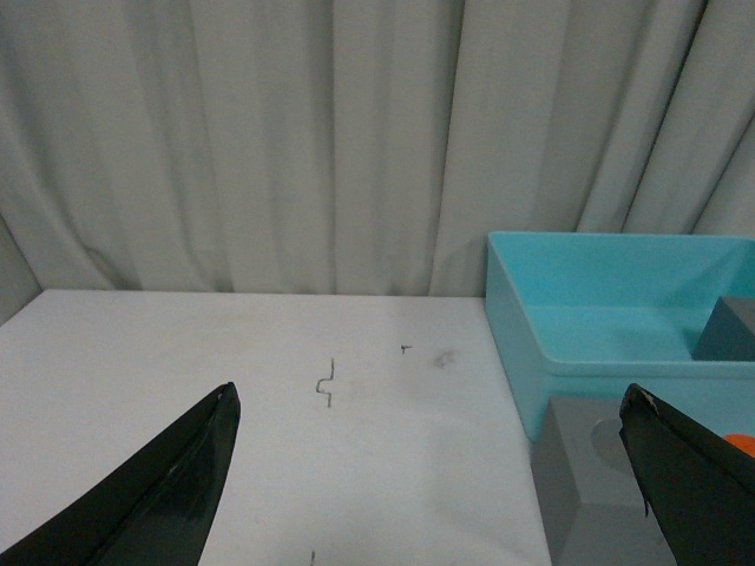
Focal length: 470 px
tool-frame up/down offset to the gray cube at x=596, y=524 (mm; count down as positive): 195
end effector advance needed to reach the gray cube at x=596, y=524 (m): 0.096
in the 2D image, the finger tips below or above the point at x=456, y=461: above
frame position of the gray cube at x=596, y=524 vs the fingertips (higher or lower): lower
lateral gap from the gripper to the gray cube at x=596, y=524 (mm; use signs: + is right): 124
